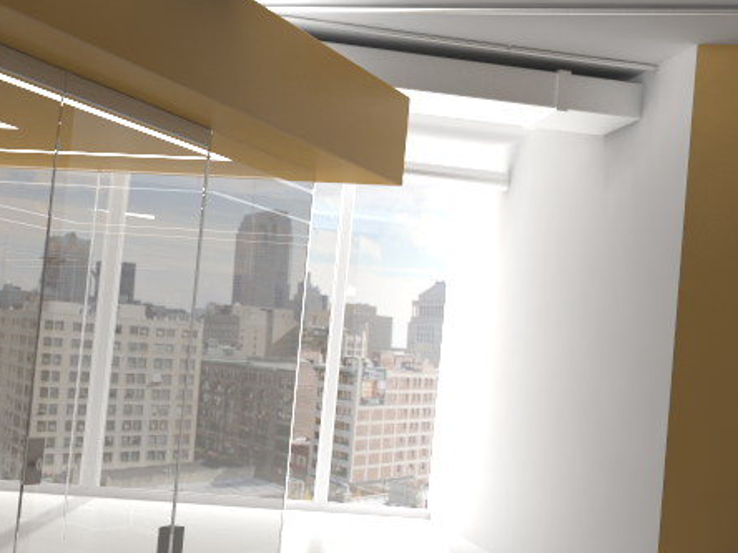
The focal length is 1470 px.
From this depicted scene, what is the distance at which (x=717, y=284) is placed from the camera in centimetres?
1085

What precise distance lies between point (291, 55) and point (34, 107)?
7.19ft

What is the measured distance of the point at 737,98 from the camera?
1092cm

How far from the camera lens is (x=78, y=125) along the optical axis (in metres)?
8.12

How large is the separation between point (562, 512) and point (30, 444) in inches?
258

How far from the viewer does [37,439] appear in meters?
7.91

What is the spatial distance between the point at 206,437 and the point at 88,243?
1.99 meters

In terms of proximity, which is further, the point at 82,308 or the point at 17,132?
the point at 82,308

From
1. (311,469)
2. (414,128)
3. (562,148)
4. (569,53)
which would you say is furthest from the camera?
(311,469)

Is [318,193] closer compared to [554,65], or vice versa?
[554,65]

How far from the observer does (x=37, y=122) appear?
7.75 metres

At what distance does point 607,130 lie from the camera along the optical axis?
1288 cm

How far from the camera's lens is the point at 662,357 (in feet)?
36.5

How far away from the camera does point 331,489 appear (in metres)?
18.6

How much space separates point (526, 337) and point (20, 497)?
315 inches

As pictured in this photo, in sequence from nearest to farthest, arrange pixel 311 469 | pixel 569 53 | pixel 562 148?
pixel 569 53
pixel 562 148
pixel 311 469

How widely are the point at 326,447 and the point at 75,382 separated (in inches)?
412

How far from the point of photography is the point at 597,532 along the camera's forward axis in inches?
481

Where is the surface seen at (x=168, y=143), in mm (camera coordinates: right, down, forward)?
(-1218, -811, 9055)

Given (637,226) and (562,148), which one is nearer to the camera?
(637,226)

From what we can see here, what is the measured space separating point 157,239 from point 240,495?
2.20 meters

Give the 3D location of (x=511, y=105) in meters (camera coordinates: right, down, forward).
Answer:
(1.18, -1.41, 12.14)

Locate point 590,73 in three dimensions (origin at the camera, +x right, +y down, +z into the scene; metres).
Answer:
(1.89, -1.72, 12.47)
